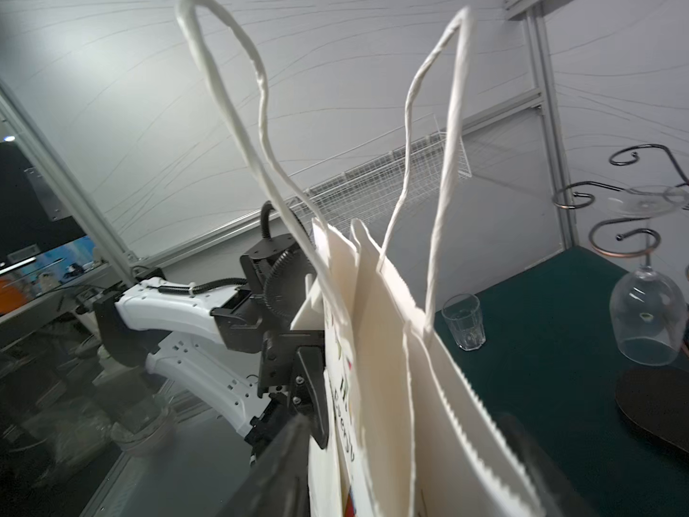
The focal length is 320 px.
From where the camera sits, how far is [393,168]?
2.411ft

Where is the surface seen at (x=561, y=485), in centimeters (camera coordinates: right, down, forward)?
(4.7, 4.6, 6.3)

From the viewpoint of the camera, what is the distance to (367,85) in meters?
0.687

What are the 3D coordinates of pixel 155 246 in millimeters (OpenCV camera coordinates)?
(-408, -26, 796)

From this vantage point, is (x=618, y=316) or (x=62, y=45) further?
(x=62, y=45)

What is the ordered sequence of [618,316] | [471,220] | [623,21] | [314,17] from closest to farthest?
[618,316] < [623,21] < [314,17] < [471,220]

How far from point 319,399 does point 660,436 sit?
17.93 inches

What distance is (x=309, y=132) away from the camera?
2.351 ft

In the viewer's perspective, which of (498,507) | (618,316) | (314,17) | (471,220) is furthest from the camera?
(471,220)

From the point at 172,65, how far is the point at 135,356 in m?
0.502

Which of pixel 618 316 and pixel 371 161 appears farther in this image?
pixel 371 161

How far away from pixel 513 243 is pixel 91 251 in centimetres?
105.0

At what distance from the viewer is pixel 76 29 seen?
662 millimetres

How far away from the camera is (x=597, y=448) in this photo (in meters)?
0.406

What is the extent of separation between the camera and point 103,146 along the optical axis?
732 millimetres

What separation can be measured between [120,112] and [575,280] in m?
1.034

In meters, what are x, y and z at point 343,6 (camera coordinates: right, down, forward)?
(0.004, -0.469, 0.642)

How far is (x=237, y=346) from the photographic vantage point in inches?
16.44

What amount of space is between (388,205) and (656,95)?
52.1 cm

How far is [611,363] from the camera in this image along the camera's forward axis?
0.490 meters

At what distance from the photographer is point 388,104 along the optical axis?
0.698m

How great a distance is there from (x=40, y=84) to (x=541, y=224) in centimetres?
111.6

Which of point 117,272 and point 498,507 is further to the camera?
point 117,272
